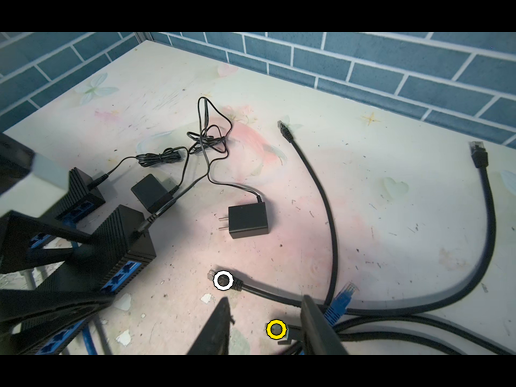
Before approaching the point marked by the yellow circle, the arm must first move 0.6 inches right and 4.3 inches down.
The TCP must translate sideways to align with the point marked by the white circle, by 1.7 inches left.
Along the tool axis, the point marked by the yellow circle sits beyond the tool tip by 2.0 inches.
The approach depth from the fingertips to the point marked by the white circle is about 3.5 inches.
